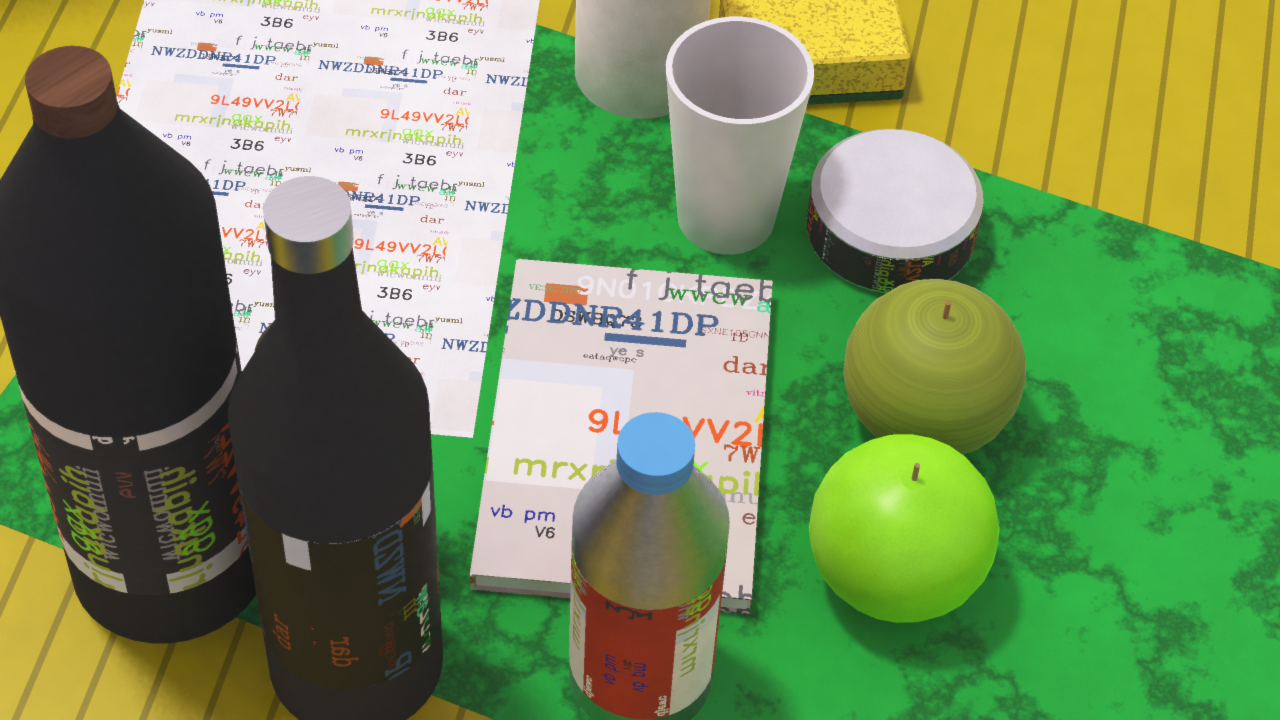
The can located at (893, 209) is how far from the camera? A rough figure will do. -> 122 cm
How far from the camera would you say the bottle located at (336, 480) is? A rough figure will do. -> 92 cm
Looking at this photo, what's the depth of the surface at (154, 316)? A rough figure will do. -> 93 cm
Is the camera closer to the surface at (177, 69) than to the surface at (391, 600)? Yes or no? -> no
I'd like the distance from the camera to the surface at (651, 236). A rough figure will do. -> 125 cm
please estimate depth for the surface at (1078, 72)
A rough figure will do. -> 133 cm
